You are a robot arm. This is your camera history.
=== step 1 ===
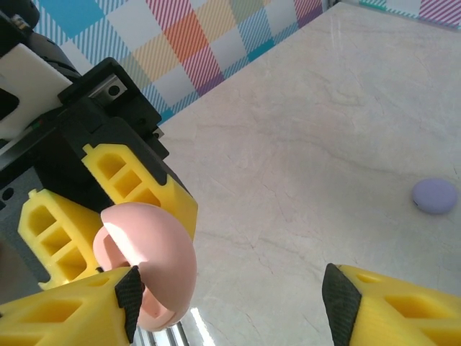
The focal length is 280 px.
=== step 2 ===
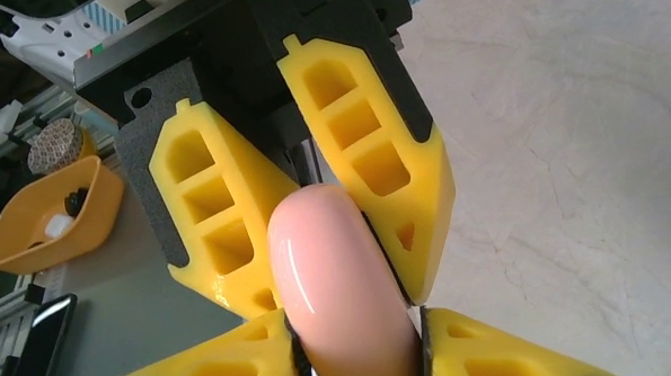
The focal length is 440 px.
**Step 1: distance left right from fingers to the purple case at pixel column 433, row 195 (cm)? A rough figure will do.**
Laterally, the purple case at pixel column 433, row 195 lies away from the gripper tips by 27 cm right.

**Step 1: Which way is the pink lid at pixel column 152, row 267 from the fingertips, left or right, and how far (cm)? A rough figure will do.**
To line the gripper up with the pink lid at pixel column 152, row 267, it needs to move 3 cm left.

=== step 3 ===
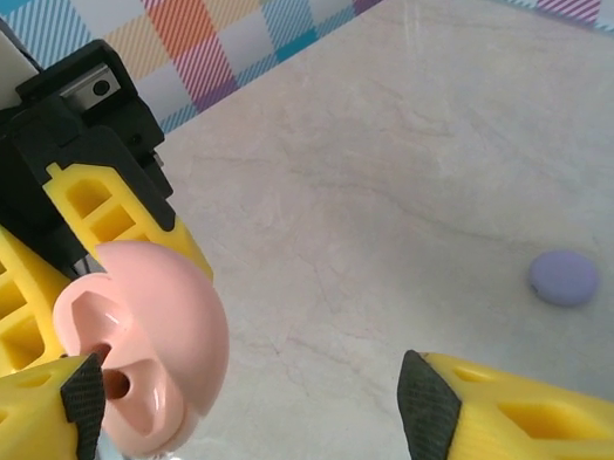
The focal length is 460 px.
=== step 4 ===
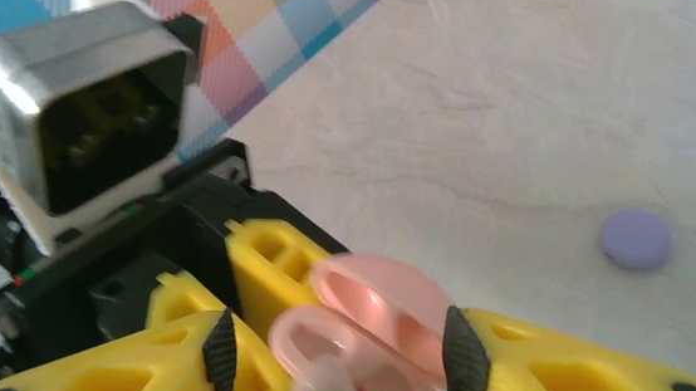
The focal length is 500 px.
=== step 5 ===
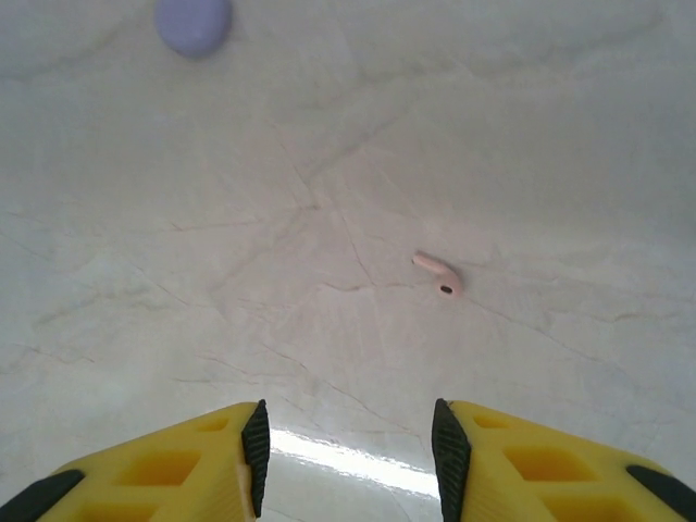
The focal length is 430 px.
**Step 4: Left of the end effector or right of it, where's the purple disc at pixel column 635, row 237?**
With the gripper as reference, the purple disc at pixel column 635, row 237 sits to the right.

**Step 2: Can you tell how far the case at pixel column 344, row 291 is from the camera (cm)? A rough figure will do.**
Relative to the camera, the case at pixel column 344, row 291 sits at a depth of 8 cm.

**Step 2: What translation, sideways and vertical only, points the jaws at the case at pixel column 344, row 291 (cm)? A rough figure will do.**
You point straight at the case at pixel column 344, row 291 after moving 0 cm left and 2 cm up.

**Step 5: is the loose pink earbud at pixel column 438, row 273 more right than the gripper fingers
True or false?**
True.

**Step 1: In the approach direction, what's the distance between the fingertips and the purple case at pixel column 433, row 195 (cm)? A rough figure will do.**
In the gripper's forward direction, the gap from the tips to the purple case at pixel column 433, row 195 measures 25 cm.

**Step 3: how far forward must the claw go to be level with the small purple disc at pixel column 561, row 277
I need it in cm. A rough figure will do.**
In the gripper's forward direction, the gap from the tips to the small purple disc at pixel column 561, row 277 measures 25 cm.

